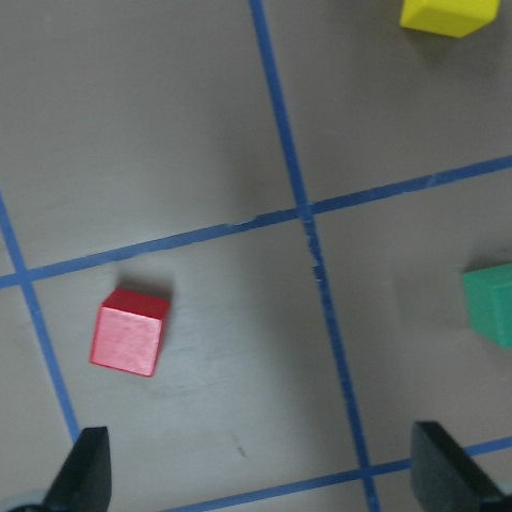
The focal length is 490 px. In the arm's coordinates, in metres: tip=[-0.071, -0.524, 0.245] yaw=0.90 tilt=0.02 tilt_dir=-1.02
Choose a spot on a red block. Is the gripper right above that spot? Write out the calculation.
Red block: at (131, 317)
Where the gripper would land: (237, 287)
Gap right in the image ≈ -0.080 m
Gap up in the image ≈ -0.011 m
Image right, in the arm's axes = (cos(yaw), sin(yaw)) = (cos(0.90), sin(0.90)) = (0.622, 0.783)
Image up, in the arm's axes = (-sin(yaw), cos(yaw)) = (-0.783, 0.622)
Move = gap right × image right + gap up × image up = -0.080 × (0.622, 0.783) + (-0.011) × (-0.783, 0.622) = (-0.041, -0.069) m
Target = tip + move = (-0.071, -0.524) + (-0.041, -0.069) = (-0.112, -0.593) m
Length of the move = √((-0.041)² + (-0.069)²) = 0.080 m
Lined up (within 0.02 m)? 0.080 ≥ 0.02, so no
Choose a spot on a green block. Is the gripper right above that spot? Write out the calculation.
Green block: at (510, 298)
Where the gripper would land: (237, 287)
Gap right in the image ≈ 0.198 m
Gap up in the image ≈ -0.003 m
Image right, in the arm's axes = (cos(yaw), sin(yaw)) = (cos(0.90), sin(0.90)) = (0.622, 0.783)
Image up, in the arm's axes = (-sin(yaw), cos(yaw)) = (-0.783, 0.622)
Move = gap right × image right + gap up × image up = 0.198 × (0.622, 0.783) + (-0.003) × (-0.783, 0.622) = (0.126, 0.153) m
Target = tip + move = (-0.071, -0.524) + (0.126, 0.153) = (0.055, -0.371) m
Length of the move = √(0.126² + 0.153²) = 0.198 m
Lined up (within 0.02 m)? 0.198 ≥ 0.02, so no
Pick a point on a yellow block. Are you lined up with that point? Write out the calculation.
Yellow block: at (456, 18)
Where the gripper would land: (237, 287)
Gap right in the image ≈ 0.152 m
Gap up in the image ≈ 0.193 m
Image right, in the arm's axes = (cos(yaw), sin(yaw)) = (cos(0.90), sin(0.90)) = (0.622, 0.783)
Image up, in the arm's axes = (-sin(yaw), cos(yaw)) = (-0.783, 0.622)
Move = gap right × image right + gap up × image up = 0.152 × (0.622, 0.783) + 0.193 × (-0.783, 0.622) = (-0.057, 0.239) m
Target = tip + move = (-0.071, -0.524) + (-0.057, 0.239) = (-0.128, -0.285) m
Length of the move = √((-0.057)² + 0.239²) = 0.246 m
Lined up (within 0.02 m)? 0.246 ≥ 0.02, so no
